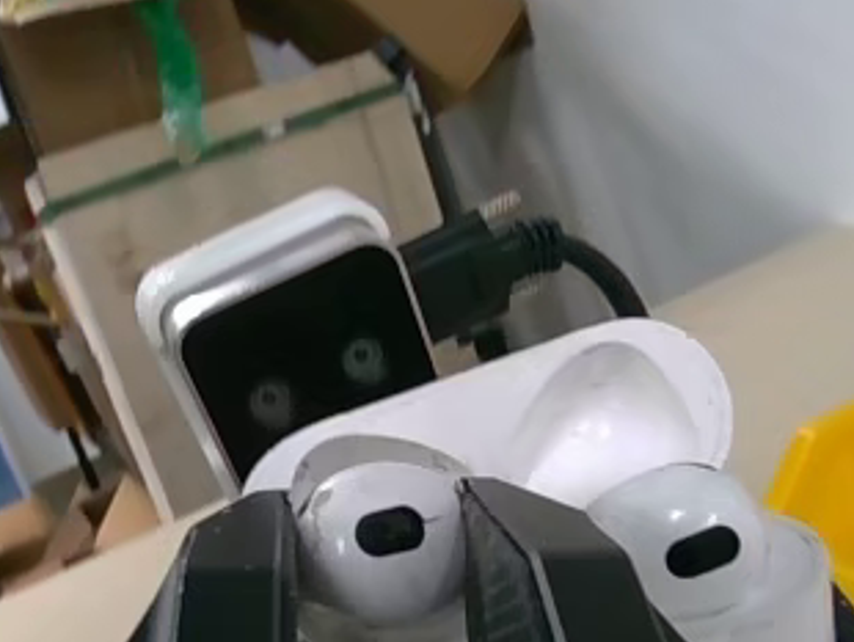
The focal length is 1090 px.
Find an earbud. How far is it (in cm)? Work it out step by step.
Pixel: (692, 533)
Edges: (646, 472), (739, 602)
Size in the image = √((739 − 646)² + (602 − 472)²) = 160 px
Real size ≈ 1.6 cm
Depth = focal length × real size ÷ size in the image = 1090 × 1.6 ÷ 160 = 10.9 cm
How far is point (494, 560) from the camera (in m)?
0.083
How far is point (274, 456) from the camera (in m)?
0.141
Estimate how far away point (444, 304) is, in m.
0.191
